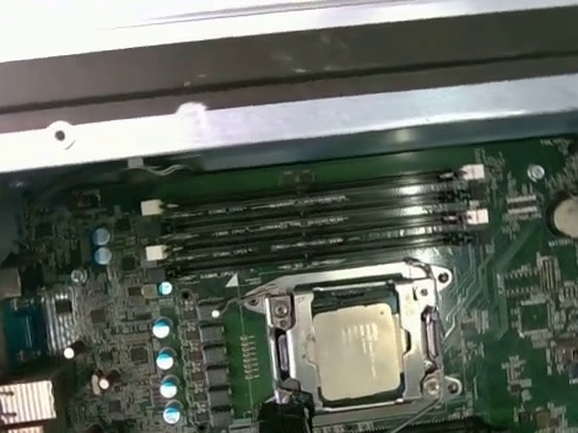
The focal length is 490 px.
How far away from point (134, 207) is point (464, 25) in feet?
0.584

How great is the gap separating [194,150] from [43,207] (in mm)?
173

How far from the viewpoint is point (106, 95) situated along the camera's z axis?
82 mm

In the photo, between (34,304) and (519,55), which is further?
(34,304)

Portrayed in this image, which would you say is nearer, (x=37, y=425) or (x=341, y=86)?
(x=341, y=86)

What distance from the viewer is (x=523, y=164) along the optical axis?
0.827 ft

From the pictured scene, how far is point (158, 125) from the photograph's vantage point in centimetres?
8.4

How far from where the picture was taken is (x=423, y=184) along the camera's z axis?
0.243 meters

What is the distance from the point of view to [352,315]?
0.233 m

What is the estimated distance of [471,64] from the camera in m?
0.090

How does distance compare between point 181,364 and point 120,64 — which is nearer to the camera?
point 120,64

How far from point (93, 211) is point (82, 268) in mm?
28

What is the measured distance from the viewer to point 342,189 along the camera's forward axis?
23.9cm

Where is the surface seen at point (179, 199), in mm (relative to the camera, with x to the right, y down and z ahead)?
(-52, -8, 231)

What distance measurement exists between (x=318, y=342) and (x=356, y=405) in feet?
0.120

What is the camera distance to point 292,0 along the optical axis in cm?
25.8

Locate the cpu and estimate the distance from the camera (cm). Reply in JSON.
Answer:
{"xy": [357, 351], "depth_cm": 23.4}

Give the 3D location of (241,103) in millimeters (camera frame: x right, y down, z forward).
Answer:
(-8, -20, 85)
